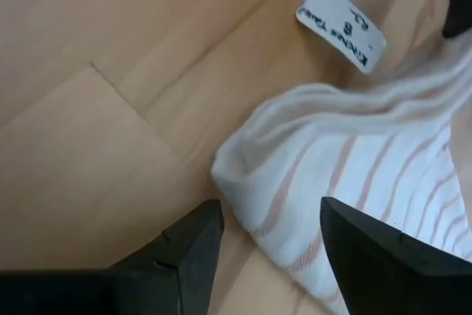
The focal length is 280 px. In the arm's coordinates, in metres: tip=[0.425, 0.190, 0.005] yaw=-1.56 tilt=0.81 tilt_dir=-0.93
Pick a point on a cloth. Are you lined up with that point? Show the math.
Cloth: pixel (350, 145)
Going straight down, the gripper lands at: (257, 206)
Gap right in the image ≈ 0.068 m
Gap up in the image ≈ 0.030 m
Image right, in the arm's axes = (cos(yaw), sin(yaw)) = (cos(-1.56), sin(-1.56)) = (0.011, -1.000)
Image up, in the arm's axes = (-sin(yaw), cos(yaw)) = (1.000, 0.011)
Move = gap right × image right + gap up × image up = 0.068 × (0.011, -1.000) + 0.030 × (1.000, 0.011) = (0.031, -0.068) m
New position = tip + move = (0.425, 0.190) + (0.031, -0.068) = (0.456, 0.122) m
Distance to move = √(0.031² + (-0.068)²) = 0.075 m
Lined up (within 0.02 m)? 0.075 ≥ 0.02, so no
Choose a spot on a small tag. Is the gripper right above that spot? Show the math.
Small tag: pixel (330, 17)
Going straight down, the gripper lands at: (257, 206)
Gap right in the image ≈ 0.054 m
Gap up in the image ≈ 0.100 m
Image right, in the arm's axes = (cos(yaw), sin(yaw)) = (cos(-1.56), sin(-1.56)) = (0.011, -1.000)
Image up, in the arm's axes = (-sin(yaw), cos(yaw)) = (1.000, 0.011)
Move = gap right × image right + gap up × image up = 0.054 × (0.011, -1.000) + 0.100 × (1.000, 0.011) = (0.101, -0.053) m
New position = tip + move = (0.425, 0.190) + (0.101, -0.053) = (0.526, 0.137) m
Distance to move = √(0.101² + (-0.053)²) = 0.114 m
Lined up (within 0.02 m)? 0.114 ≥ 0.02, so no
